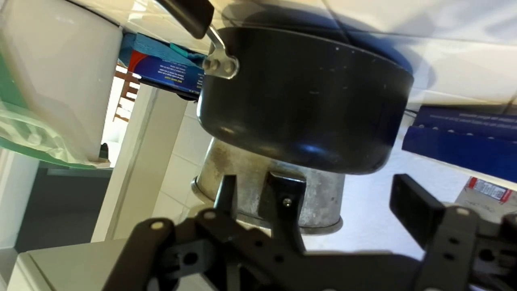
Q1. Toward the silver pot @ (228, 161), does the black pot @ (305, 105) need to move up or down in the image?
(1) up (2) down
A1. (2) down

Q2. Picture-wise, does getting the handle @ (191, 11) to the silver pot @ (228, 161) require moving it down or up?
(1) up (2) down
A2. (2) down

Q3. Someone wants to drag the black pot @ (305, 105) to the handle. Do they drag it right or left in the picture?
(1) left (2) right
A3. (1) left

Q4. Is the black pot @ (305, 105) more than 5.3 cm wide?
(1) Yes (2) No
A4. (1) Yes

